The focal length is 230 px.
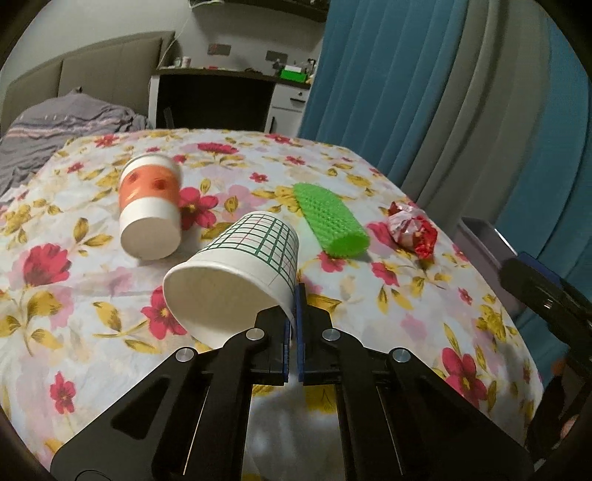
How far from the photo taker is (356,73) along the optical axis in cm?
76.0

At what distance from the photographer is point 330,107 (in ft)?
3.187

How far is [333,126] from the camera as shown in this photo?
96.4 centimetres

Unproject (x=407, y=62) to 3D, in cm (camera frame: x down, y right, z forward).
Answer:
(-57.2, 38.0, 50.6)

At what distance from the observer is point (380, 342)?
0.163 metres

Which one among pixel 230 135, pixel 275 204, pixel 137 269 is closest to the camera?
pixel 137 269

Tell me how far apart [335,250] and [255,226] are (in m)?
0.114

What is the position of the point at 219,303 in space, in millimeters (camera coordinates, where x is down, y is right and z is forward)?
(41, -44, 126)

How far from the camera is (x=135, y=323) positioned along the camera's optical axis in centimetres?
12.2

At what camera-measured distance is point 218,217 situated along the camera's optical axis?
235 millimetres

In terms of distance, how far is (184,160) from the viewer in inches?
12.72

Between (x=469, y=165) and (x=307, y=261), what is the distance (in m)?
0.543

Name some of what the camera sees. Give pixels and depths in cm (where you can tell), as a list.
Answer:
- crumpled red-and-white wrapper [411, 228]: 26.2 cm
- green grid [236, 266]: 8.9 cm
- floral tablecloth [92, 296]
- orange-banded paper cup [149, 207]: 14.1 cm

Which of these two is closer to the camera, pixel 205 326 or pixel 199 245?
pixel 205 326

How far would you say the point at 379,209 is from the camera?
1.151ft

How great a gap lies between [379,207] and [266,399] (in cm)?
32.8

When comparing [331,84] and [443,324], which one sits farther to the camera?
[331,84]

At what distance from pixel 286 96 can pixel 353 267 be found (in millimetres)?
1244
